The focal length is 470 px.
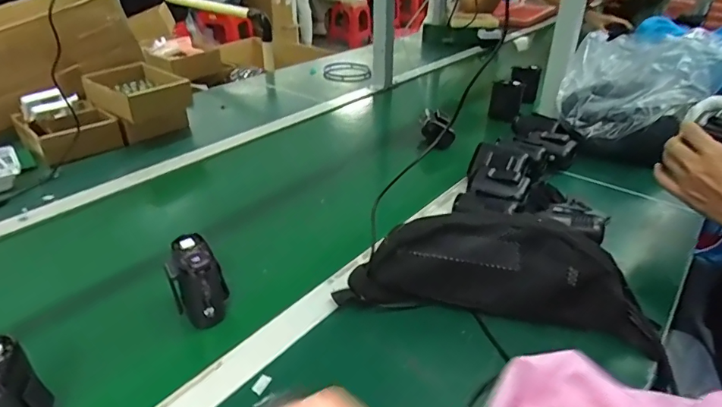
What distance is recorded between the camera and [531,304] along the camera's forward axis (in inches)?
20.21

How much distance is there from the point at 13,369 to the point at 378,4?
100.9 centimetres

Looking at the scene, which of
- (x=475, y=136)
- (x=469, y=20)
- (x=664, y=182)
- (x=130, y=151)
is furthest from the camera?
(x=469, y=20)

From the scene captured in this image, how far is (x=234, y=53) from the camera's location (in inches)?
81.27

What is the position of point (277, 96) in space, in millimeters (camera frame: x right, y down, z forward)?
(-249, -319, 1405)

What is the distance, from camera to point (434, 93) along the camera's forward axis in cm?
172.5

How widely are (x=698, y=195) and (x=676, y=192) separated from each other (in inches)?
1.43

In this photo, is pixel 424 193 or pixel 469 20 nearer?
pixel 424 193

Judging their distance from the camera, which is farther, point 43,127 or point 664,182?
point 43,127

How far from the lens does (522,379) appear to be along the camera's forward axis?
1.128 feet

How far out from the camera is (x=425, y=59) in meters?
1.715

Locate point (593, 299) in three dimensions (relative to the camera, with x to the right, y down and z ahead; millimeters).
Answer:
(242, 100, 492)

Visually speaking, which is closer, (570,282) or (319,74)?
(570,282)

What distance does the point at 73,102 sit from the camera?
932mm

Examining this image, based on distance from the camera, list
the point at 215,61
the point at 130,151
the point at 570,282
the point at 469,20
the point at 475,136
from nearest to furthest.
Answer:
the point at 570,282, the point at 130,151, the point at 475,136, the point at 215,61, the point at 469,20

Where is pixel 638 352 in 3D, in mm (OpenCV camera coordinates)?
(283, 152, 481)

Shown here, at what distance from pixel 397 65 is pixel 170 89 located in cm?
114.6

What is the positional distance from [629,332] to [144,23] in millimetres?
1531

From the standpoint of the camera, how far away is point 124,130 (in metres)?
0.891

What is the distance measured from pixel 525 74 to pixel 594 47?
0.709 feet

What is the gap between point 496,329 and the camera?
1.657ft

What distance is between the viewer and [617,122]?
0.842m

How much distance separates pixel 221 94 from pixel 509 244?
1166 mm
